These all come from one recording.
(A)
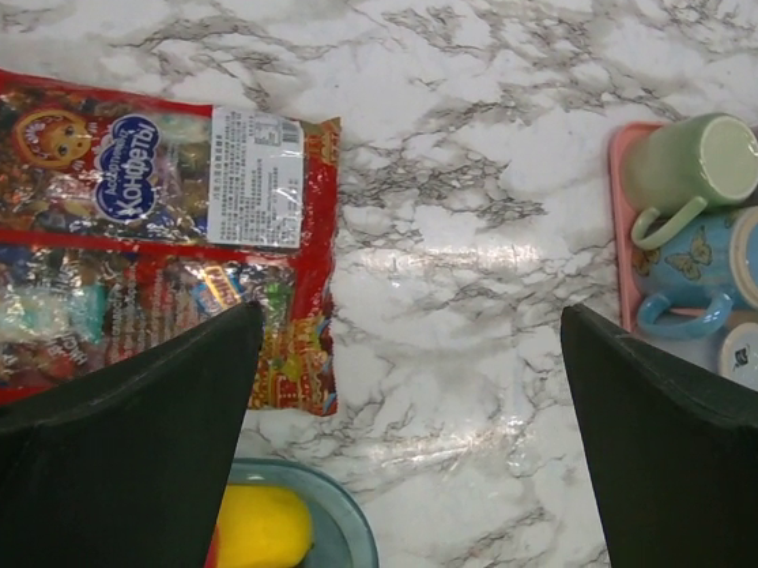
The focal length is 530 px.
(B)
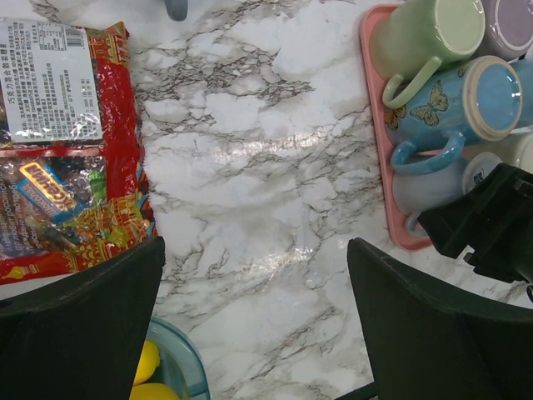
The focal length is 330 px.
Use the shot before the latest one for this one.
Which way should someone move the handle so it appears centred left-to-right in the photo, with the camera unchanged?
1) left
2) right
1) left
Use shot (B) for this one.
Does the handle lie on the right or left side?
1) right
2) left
1) right
